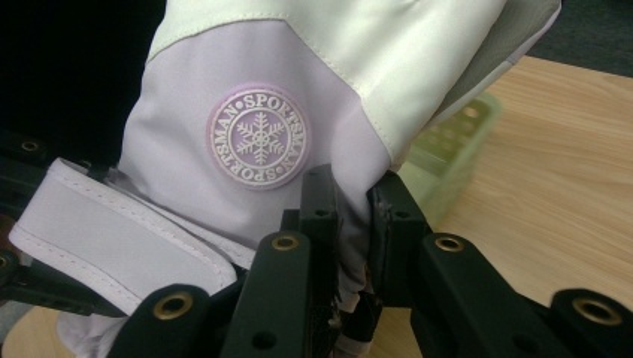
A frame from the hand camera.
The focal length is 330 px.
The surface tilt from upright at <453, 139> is 4 deg.
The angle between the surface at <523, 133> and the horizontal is 0 deg.
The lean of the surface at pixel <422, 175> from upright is 88 deg.
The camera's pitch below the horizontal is 52 deg.
